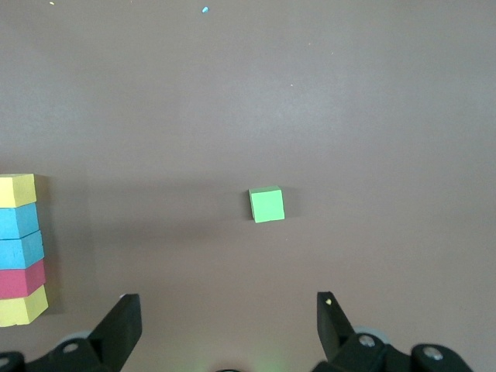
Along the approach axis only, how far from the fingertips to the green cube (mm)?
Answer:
420 mm.
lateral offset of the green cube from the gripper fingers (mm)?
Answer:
50 mm right.
